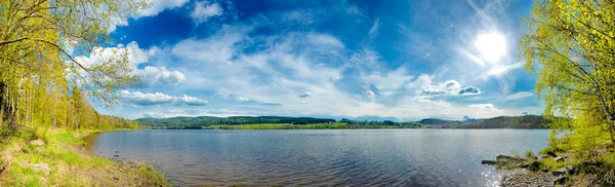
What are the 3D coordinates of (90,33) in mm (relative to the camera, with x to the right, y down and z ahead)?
(-9021, -2495, 12102)

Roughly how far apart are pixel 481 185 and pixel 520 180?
307cm

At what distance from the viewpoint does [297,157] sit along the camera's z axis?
42125mm

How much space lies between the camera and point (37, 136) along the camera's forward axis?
2586 centimetres

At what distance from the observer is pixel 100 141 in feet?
226

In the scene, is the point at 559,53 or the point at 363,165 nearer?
the point at 559,53

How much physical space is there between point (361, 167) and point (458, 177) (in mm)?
9884

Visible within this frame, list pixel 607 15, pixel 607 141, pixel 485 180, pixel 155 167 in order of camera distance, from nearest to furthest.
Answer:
pixel 607 15 < pixel 607 141 < pixel 485 180 < pixel 155 167

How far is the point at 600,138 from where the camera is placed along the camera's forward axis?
1823 centimetres

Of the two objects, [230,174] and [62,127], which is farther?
[62,127]

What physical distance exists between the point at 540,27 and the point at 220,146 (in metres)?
59.0

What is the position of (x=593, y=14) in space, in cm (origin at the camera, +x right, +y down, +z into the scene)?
(995, -272, 1010)

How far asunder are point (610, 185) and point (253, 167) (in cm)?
2778

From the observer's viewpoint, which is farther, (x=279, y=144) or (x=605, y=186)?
(x=279, y=144)

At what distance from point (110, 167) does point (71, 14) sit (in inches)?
564

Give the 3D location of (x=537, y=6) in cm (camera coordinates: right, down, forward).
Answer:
(1549, -583, 1958)

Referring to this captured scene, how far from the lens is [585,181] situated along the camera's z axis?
17.7m

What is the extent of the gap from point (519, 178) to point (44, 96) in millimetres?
62102

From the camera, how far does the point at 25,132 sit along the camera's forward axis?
25922 mm

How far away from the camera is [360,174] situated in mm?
29188

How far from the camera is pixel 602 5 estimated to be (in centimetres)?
1236

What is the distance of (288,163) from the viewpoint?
117 ft

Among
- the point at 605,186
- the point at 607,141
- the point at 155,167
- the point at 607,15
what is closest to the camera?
the point at 607,15
